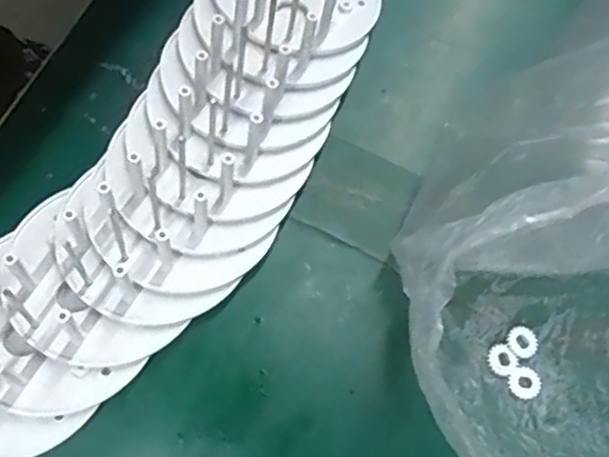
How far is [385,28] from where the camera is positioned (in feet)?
0.789

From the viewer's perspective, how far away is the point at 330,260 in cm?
21.9

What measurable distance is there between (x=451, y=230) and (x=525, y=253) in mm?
27

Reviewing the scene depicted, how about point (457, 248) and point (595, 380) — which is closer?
point (457, 248)

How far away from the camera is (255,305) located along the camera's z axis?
21.5cm

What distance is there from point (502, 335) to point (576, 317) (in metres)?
0.027

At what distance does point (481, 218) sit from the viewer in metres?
0.173

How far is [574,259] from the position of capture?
18.5cm

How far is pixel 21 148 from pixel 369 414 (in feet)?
0.494

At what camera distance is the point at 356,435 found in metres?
0.205

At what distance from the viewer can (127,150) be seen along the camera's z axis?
0.699ft

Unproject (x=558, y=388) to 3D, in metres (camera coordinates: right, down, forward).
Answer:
(0.084, 0.053, 0.203)

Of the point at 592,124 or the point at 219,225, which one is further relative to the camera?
the point at 219,225

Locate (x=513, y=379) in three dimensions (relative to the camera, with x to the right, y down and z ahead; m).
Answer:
(0.069, 0.050, 0.204)

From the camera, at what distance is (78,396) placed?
198 mm

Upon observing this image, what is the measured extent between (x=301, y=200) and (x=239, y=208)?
0.026 meters

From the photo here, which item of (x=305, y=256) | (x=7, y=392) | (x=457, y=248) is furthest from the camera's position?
(x=305, y=256)

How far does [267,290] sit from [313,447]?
2.11 inches

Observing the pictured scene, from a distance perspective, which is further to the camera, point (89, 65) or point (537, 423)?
point (89, 65)

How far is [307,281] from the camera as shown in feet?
0.712

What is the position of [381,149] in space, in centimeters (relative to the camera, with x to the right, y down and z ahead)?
(2.8, -2.9, 23.1)

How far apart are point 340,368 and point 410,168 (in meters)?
0.076

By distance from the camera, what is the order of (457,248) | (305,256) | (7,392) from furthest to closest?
1. (305,256)
2. (7,392)
3. (457,248)
